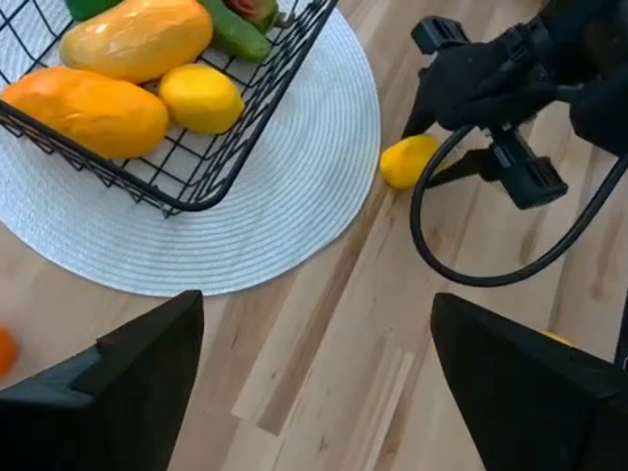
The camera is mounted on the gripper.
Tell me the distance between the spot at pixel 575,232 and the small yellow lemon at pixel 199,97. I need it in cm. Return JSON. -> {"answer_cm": 30.0}
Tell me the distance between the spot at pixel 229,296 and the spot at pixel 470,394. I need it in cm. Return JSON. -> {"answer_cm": 27.2}
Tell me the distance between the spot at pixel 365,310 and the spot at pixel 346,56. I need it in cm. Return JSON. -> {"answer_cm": 25.7}
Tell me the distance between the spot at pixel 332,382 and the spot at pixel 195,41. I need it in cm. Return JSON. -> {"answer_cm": 29.7}
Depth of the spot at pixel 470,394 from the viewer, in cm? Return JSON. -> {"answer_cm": 9.1}
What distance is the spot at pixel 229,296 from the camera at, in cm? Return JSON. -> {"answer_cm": 34.2}
